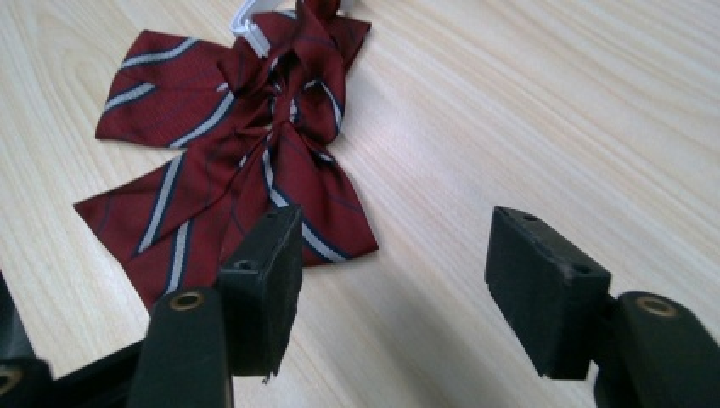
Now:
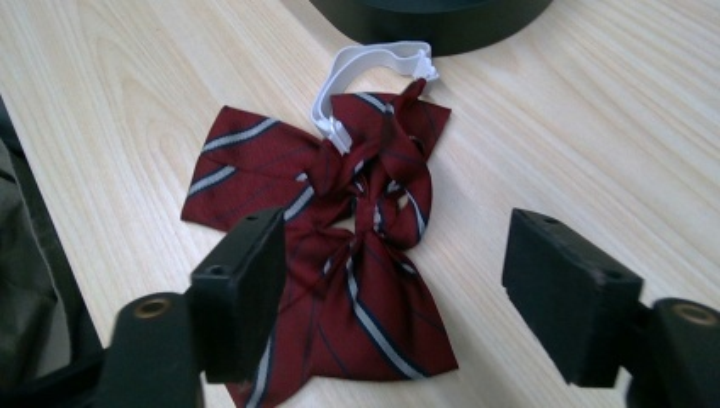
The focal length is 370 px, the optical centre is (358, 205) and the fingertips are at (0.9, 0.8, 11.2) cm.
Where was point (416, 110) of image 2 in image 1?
[337, 24]
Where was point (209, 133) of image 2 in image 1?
[127, 53]
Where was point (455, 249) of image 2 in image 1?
[375, 143]
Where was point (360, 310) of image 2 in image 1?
[277, 195]
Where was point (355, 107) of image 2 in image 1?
[277, 22]
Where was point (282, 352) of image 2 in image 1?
[197, 251]
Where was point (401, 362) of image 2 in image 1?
[319, 244]
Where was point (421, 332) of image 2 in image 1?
[340, 215]
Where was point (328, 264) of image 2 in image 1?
[244, 158]
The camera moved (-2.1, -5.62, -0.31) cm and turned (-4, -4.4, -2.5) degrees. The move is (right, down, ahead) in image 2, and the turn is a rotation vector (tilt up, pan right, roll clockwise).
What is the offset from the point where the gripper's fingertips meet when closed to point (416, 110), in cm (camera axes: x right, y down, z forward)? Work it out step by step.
Match in image 1: (337, 24)
Lens distortion: small
Corrected for the turn = (337, 24) rotated by (4, 4.4, 2.5) degrees = (374, -9)
Parallax in y = -9 - 110 = -119 px
Pixels from centre = -9 - 205 = -214 px
Depth = (focal length * move down - pixels from centre * move ahead) / parallax = (370 * (-5.62) - (-214) * (-0.31)) / (-119) = (-2079.4 - 66.34) / (-119) = -2145.74 / (-119) = 18.0 cm
Right of the camera = (x - centre x) * depth / focal length = (416 - 358) * 18.0 / 370 = 2.8 cm
Down from the camera = (y - centre y) * depth / focal length = (110 - 205) * 18.0 / 370 = -4.6 cm
Offset = (right, down, depth) - fingertips = (2.8, -4.6, 18.0) - (0.9, 0.8, 11.2) = (1.9, -5.4, 6.8) cm
Between the fingers? no
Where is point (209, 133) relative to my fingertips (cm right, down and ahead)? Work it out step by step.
Match in image 1: (127, 53)
Lens distortion: small
Corrected for the turn = (127, 53) rotated by (4, 4.4, 2.5) degrees = (165, 20)
Parallax in y = 20 - 133 = -113 px
Pixels from centre = 20 - 205 = -185 px
Depth = (focal length * move down - pixels from centre * move ahead) / parallax = (370 * (-5.62) - (-185) * (-0.31)) / (-113) = (-2079.4 - 57.35) / (-113) = -2136.75 / (-113) = 18.9 cm
Right of the camera = (x - centre x) * depth / focal length = (209 - 358) * 18.9 / 370 = -7.6 cm
Down from the camera = (y - centre y) * depth / focal length = (133 - 205) * 18.9 / 370 = -3.7 cm
Offset = (right, down, depth) - fingertips = (-7.6, -3.7, 18.9) - (0.9, 0.8, 11.2) = (-8.5, -4.5, 7.7) cm
Between the fingers? no
